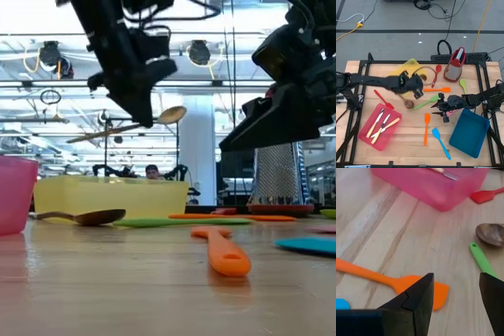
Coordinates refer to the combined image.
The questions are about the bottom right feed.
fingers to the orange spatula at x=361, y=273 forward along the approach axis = 0.07 m
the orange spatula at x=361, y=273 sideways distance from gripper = 0.11 m to the left
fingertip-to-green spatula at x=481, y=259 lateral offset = 0.05 m to the right
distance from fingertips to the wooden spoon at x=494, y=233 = 0.18 m
